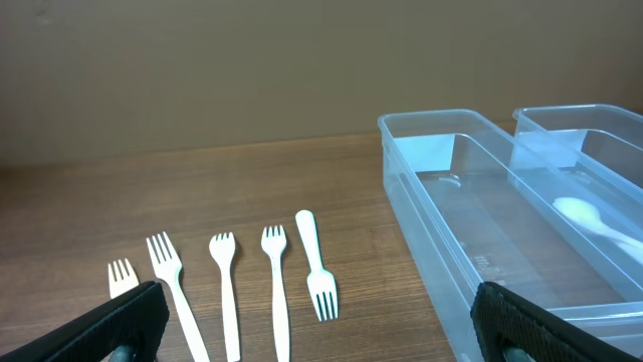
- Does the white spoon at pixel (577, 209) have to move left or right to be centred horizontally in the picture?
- Left
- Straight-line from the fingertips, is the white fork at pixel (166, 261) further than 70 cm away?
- Nope
